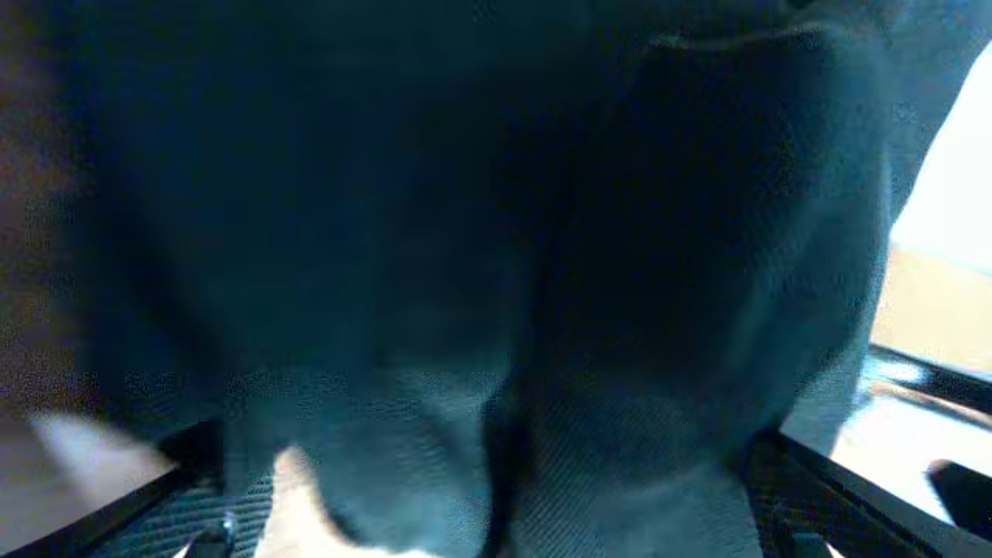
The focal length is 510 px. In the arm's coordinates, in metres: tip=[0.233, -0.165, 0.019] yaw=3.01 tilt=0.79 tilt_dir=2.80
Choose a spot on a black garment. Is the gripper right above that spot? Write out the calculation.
Black garment: pixel (484, 230)
Where the gripper would land: (466, 432)
Offset right in the image ≈ 0.011 m
Offset up in the image ≈ 0.039 m
Image right, in the arm's axes = (cos(yaw), sin(yaw)) = (cos(3.01), sin(3.01)) = (-0.991, 0.131)
Image up, in the arm's axes = (-sin(yaw), cos(yaw)) = (-0.131, -0.991)
Move = offset right * image right + offset up * image up = 0.011 * (-0.991, 0.131) + 0.039 * (-0.131, -0.991) = (-0.016, -0.037) m
Goal = tip + move = (0.233, -0.165) + (-0.016, -0.037) = (0.217, -0.202) m
Length of the move = sqrt((-0.016)^2 + (-0.037)^2) = 0.040 m
Lined up (within 0.02 m)? 0.040 >= 0.02, so no
